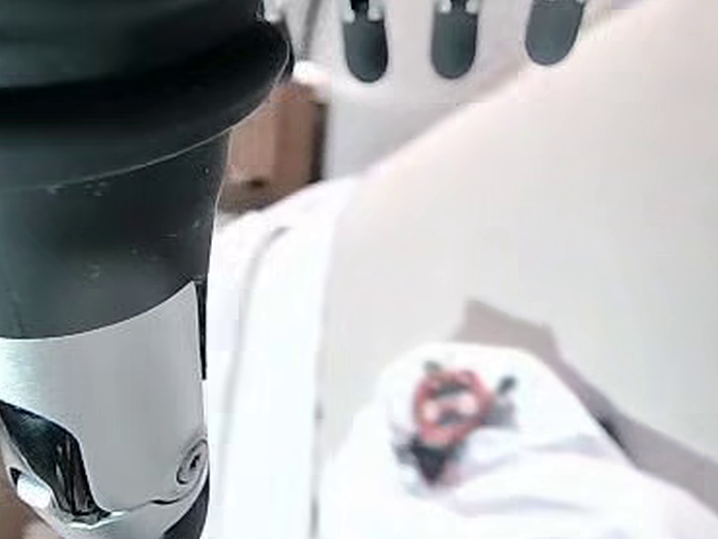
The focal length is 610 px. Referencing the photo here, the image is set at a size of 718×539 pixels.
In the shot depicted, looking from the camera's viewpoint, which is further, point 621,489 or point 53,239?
point 621,489

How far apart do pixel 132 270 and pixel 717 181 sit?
13.87 inches

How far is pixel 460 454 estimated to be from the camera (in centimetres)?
38.9

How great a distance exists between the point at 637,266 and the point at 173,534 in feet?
1.091

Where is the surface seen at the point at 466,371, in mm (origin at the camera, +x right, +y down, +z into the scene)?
(73, 68, 417)

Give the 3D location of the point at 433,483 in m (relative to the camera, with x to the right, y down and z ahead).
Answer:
(0.048, 0.133, 0.394)

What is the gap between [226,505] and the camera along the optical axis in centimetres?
93.5

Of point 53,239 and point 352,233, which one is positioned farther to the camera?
point 352,233

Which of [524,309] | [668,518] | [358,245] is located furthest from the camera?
[358,245]

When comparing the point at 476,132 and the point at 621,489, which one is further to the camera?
the point at 476,132

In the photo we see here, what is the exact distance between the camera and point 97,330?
64 mm

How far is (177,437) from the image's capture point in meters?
0.079

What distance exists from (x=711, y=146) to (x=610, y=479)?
19.2 centimetres

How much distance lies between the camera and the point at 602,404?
363mm

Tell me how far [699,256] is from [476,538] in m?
0.198

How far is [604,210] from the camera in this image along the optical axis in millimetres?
383

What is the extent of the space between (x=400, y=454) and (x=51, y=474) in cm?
37.0

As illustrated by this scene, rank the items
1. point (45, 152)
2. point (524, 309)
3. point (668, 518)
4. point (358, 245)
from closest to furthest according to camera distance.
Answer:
point (45, 152), point (668, 518), point (524, 309), point (358, 245)

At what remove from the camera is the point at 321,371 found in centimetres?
69.2

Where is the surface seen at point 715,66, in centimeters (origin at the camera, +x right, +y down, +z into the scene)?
(21.0, -12.0, 35.1)

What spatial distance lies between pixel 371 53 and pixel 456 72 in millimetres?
26

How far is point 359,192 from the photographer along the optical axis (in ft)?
2.392

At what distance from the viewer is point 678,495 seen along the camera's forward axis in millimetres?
315
